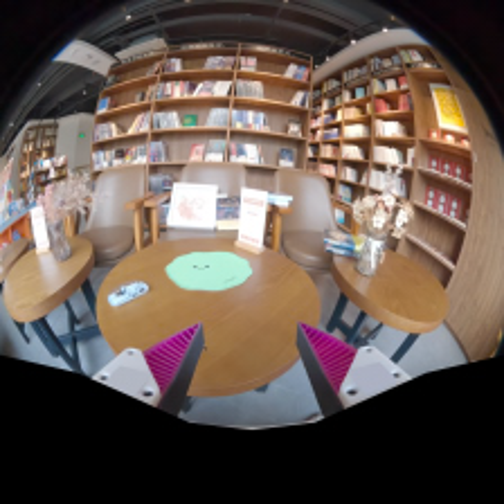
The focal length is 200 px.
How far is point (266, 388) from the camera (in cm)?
68.2
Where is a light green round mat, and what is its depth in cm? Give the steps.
Position in the image: (208, 271)
Endpoints: (165, 271), (250, 271)
Size in the image = 250 − 165 = 85 px
Physical size ≈ 25.2 cm
Depth = focal length × physical size ÷ size in the image = 200 × 25.2 ÷ 85 = 59.3 cm
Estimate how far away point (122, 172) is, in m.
1.084
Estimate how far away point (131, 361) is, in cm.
7.8
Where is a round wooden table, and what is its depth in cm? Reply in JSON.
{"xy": [237, 320], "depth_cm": 39.6}
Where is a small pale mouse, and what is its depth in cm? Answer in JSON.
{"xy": [127, 293], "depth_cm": 39.1}
